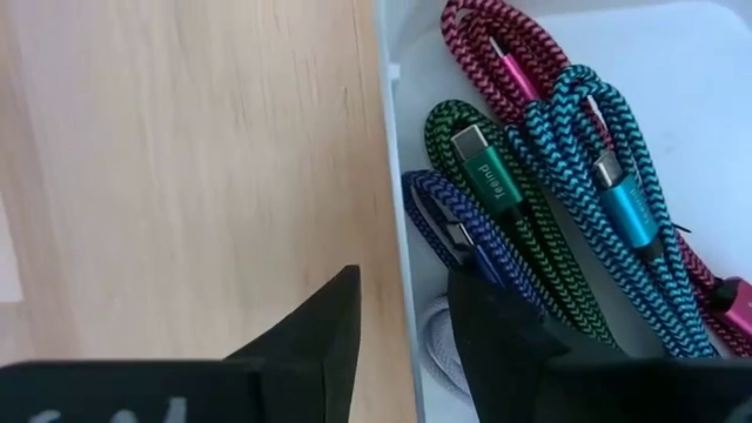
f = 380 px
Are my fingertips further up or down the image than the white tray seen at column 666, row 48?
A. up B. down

B

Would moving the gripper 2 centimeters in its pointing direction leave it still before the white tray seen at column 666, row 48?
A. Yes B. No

A

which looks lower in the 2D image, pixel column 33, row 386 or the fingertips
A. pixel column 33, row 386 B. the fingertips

A

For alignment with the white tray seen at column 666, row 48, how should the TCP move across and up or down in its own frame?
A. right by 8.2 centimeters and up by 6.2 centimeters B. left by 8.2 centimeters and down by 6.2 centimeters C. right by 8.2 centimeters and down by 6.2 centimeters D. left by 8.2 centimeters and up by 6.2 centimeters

A

